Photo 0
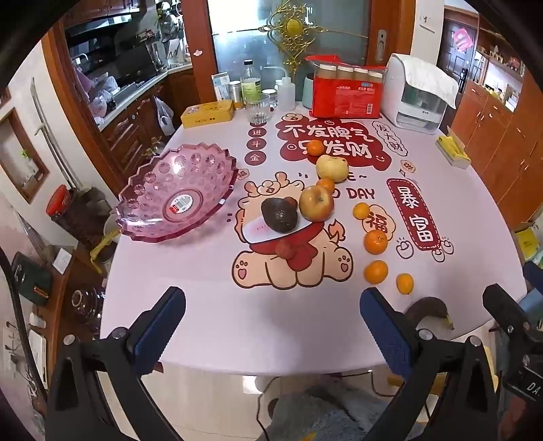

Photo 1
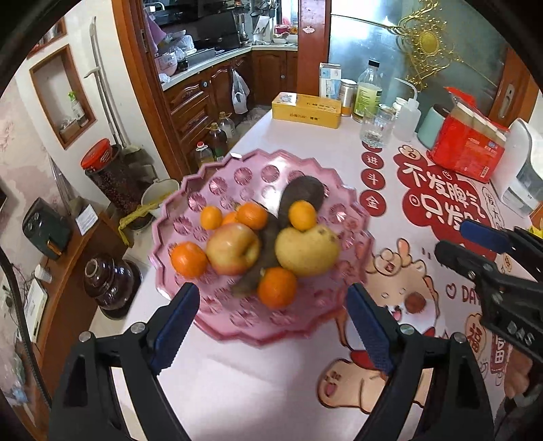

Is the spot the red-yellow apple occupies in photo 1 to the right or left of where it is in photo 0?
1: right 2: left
2
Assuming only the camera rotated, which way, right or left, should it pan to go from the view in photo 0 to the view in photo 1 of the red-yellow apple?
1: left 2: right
2
